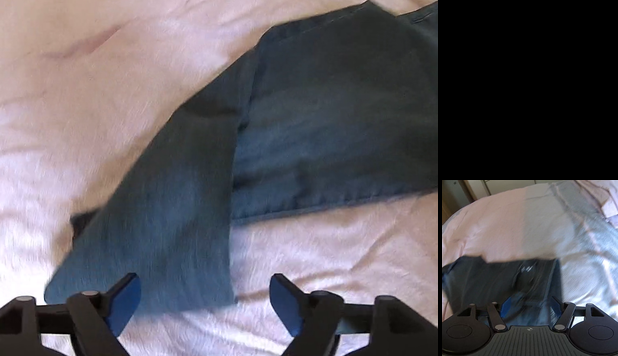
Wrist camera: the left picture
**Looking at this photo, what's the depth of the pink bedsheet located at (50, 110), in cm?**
34.1 cm

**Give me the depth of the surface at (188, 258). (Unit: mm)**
233 mm

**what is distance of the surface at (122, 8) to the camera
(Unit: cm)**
39.1 cm

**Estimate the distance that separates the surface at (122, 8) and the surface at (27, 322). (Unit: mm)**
450 mm

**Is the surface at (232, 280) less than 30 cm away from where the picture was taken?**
yes

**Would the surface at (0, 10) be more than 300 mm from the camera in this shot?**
yes

